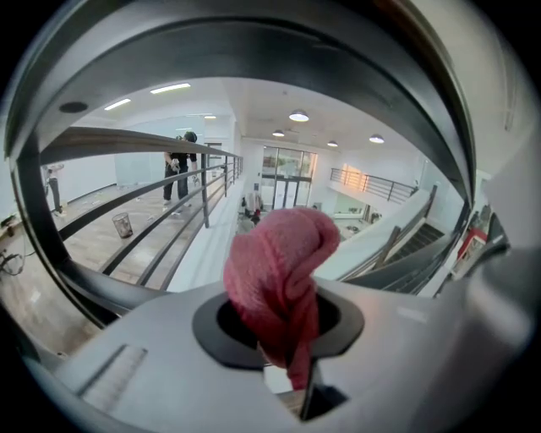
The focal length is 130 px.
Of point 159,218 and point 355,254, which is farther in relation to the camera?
point 355,254

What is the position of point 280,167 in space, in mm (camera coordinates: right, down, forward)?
(486, -2779, 7752)

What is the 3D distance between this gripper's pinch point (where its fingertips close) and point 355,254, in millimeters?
3076

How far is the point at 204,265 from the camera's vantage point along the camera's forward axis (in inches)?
35.12

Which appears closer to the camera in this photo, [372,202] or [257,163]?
[372,202]

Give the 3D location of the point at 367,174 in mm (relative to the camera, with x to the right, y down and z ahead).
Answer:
(4690, -1805, 5323)

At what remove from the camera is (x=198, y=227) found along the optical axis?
111.6 cm

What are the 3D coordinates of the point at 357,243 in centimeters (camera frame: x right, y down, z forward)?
(176.8, 68.3, 230.1)

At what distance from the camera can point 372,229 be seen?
224.8 cm

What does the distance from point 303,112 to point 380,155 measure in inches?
178.30

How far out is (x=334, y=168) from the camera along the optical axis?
7.805 meters

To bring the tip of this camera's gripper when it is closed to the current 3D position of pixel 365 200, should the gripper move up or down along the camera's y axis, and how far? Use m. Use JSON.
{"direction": "up", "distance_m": 0.549}

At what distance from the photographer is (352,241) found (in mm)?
2238

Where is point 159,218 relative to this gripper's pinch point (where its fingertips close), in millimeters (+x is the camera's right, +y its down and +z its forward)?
(-585, -15, 413)

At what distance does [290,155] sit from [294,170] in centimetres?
102.2

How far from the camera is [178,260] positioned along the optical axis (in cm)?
70.4

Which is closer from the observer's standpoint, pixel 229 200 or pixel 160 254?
pixel 160 254

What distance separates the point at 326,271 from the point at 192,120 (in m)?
5.774

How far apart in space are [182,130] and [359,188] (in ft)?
26.446

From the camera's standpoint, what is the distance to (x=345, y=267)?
252.1 centimetres

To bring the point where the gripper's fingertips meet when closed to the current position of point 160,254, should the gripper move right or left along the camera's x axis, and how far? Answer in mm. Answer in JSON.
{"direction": "left", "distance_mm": 593}

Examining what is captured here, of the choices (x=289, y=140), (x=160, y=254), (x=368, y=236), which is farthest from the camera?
(x=289, y=140)

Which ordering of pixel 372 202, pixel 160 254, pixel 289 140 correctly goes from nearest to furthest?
pixel 160 254 → pixel 372 202 → pixel 289 140

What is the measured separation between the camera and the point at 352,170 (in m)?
6.356

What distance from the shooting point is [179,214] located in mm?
1815

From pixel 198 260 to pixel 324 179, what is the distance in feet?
29.150

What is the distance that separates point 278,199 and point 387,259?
686.3 centimetres
